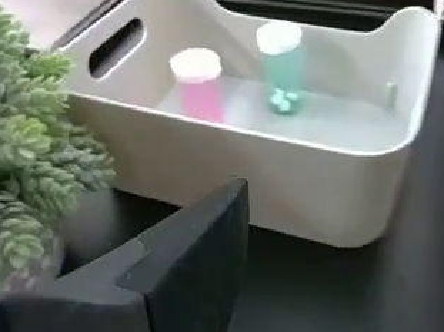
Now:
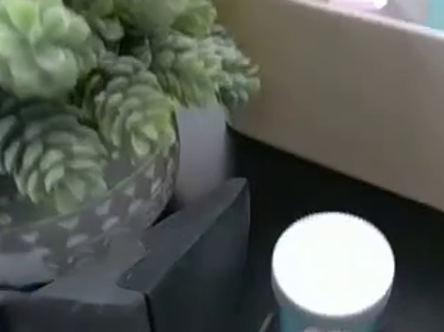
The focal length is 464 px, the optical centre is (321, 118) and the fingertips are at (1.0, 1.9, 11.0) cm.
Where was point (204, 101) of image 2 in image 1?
[65, 207]
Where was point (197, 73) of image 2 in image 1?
[56, 191]
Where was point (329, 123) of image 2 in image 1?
[184, 182]
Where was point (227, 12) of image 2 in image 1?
[84, 114]
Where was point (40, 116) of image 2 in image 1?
out of view
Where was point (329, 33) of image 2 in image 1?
[162, 129]
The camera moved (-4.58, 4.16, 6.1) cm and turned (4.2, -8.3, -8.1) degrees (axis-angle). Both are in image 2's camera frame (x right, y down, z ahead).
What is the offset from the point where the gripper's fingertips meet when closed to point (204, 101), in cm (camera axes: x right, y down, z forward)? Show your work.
Match in image 1: (65, 207)
Lens distortion: small
Without the rotation = (65, 207) rotated by (-4.2, 8.3, 8.1) degrees = (132, 205)
Shift in y = 205 - 101 = 104 px
Pixels from centre = 205 - 118 = 87 px
Depth = (focal length · move down - pixels from centre · move ahead) / shift = (464 · 4.16 - 87 · 6.1) / 104 = (1930.24 - 530.7) / 104 = 1399.54 / 104 = 13.5 cm
Right of the camera = (x - centre x) · depth / focal length = (204 - 321) · 13.5 / 464 = -3.4 cm
Down from the camera = (y - centre y) · depth / focal length = (101 - 118) · 13.5 / 464 = -0.5 cm
Offset = (right, down, depth) - fingertips = (-3.4, -0.5, 13.5) - (1.0, 1.9, 11.0) = (-4.4, -2.4, 2.5) cm
Between the fingers? no
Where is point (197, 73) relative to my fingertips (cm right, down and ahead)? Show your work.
Match in image 1: (56, 191)
Lens distortion: small
Without the rotation = (56, 191) rotated by (-4.2, 8.3, 8.1) degrees = (127, 188)
Shift in y = 188 - 73 = 115 px
Pixels from centre = 188 - 118 = 70 px
Depth = (focal length · move down - pixels from centre · move ahead) / shift = (464 · 4.16 - 70 · 6.1) / 115 = (1930.24 - 427) / 115 = 1503.24 / 115 = 13.1 cm
Right of the camera = (x - centre x) · depth / focal length = (197 - 321) · 13.1 / 464 = -3.5 cm
Down from the camera = (y - centre y) · depth / focal length = (73 - 118) · 13.1 / 464 = -1.3 cm
Offset = (right, down, depth) - fingertips = (-3.5, -1.3, 13.1) - (1.0, 1.9, 11.0) = (-4.5, -3.2, 2.1) cm
Between the fingers? no
